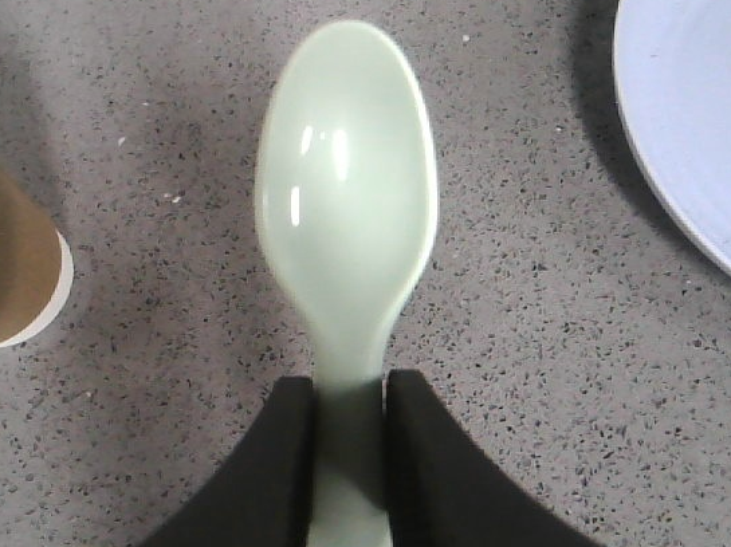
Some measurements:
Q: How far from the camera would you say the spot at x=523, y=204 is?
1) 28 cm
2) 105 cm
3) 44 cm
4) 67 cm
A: 1) 28 cm
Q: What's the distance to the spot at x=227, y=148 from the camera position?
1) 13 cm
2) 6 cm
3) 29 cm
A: 3) 29 cm
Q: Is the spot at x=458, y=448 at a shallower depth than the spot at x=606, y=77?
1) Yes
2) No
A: 1) Yes
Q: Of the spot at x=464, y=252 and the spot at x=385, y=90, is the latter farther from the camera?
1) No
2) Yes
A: 1) No
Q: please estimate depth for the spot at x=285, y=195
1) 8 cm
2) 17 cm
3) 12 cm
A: 3) 12 cm
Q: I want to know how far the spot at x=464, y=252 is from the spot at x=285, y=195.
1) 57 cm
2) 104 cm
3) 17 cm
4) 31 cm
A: 3) 17 cm
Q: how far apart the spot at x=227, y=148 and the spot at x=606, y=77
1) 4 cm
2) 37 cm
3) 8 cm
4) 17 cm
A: 4) 17 cm
